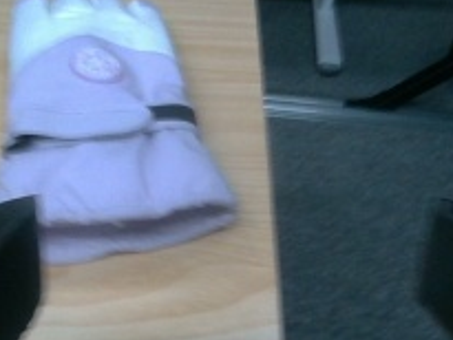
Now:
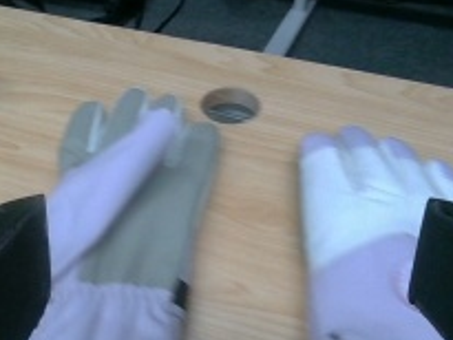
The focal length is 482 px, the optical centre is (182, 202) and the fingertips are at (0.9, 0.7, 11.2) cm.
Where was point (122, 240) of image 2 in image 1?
out of view
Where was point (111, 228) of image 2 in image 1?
out of view
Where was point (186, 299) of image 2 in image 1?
out of view
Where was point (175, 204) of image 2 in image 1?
out of view
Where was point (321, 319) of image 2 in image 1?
[11, 108]
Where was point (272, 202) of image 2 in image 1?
out of view
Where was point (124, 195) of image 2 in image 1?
out of view
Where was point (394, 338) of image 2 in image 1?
[69, 102]
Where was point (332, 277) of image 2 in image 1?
[24, 76]
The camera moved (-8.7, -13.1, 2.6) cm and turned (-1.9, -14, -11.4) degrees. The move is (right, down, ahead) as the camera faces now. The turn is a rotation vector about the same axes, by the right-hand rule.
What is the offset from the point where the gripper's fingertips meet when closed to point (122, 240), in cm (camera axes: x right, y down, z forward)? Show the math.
In image 1: out of view, so can't triangulate
Depth by eye ≈ 28.5 cm
Right of the camera = (x − centre x) × depth ÷ focal length = (122 − 182) × 28.5 ÷ 482 = -3.5 cm
Down from the camera = (y − centre y) × depth ÷ focal length = (240 − 202) × 28.5 ÷ 482 = 2.2 cm
Offset = (right, down, depth) − fingertips = (-3.5, 2.2, 28.5) − (0.9, 0.7, 11.2) = (-4.4, 1.5, 17.3) cm
Between the fingers? no
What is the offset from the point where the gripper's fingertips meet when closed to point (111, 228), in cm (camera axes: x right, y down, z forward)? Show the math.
In image 1: out of view, so can't triangulate
Depth by eye ≈ 29.4 cm
Right of the camera = (x − centre x) × depth ÷ focal length = (111 − 182) × 29.4 ÷ 482 = -4.3 cm
Down from the camera = (y − centre y) × depth ÷ focal length = (228 − 202) × 29.4 ÷ 482 = 1.6 cm
Offset = (right, down, depth) − fingertips = (-4.3, 1.6, 29.4) − (0.9, 0.7, 11.2) = (-5.2, 0.9, 18.2) cm
Between the fingers? no
